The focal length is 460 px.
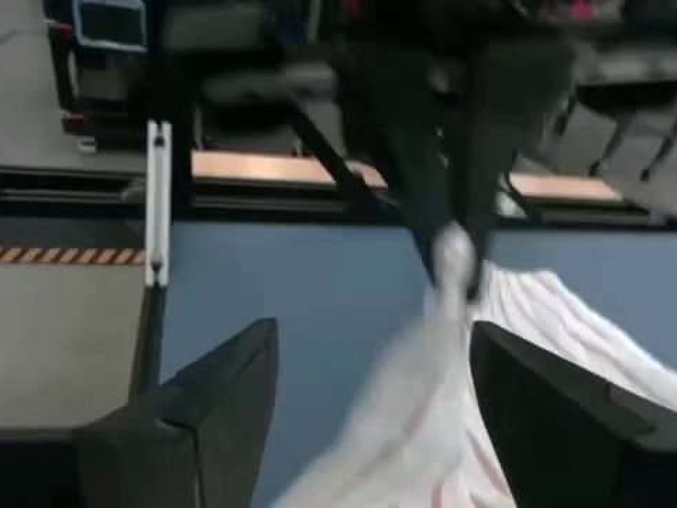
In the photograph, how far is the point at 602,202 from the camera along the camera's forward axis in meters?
0.690

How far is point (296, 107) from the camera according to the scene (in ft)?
0.593

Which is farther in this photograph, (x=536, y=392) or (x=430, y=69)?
(x=430, y=69)

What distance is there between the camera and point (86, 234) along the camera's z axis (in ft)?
1.399

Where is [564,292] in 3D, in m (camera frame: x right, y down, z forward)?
(0.243, 0.042, 0.493)

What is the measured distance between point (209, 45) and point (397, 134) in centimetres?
7.4

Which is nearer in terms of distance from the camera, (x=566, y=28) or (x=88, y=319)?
(x=566, y=28)

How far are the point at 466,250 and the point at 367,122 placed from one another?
5.7 cm

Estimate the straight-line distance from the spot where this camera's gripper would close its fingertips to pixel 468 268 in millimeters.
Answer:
39

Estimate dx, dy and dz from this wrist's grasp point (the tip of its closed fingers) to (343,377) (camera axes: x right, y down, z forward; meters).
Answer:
(-0.006, 0.074, 0.236)

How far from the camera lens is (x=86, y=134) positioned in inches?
85.22

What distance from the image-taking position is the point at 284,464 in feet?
0.918

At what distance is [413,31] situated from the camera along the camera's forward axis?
136 mm

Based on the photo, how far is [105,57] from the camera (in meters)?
1.977

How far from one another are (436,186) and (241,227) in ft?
1.223

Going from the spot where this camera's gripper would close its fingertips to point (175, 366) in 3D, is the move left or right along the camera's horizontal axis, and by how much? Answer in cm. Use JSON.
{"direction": "left", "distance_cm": 12.6}

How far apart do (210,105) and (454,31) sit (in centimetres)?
9.5

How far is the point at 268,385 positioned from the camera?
0.305ft

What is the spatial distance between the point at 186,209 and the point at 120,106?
196.3cm

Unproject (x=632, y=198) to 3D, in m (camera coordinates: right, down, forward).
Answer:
(0.469, -0.089, 0.730)

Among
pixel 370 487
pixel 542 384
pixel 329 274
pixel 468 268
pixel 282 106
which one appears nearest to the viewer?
pixel 542 384

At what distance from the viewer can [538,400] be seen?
0.076 metres

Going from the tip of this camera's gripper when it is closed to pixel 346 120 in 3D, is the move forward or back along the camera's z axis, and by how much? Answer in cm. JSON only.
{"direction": "forward", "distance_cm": 5.6}

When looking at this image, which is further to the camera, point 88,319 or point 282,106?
point 88,319

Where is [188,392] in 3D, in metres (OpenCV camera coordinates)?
(-0.022, 0.020, 0.067)

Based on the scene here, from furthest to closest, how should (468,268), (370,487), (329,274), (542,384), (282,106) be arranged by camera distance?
(329,274) → (370,487) → (282,106) → (468,268) → (542,384)

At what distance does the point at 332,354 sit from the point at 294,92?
0.769 ft
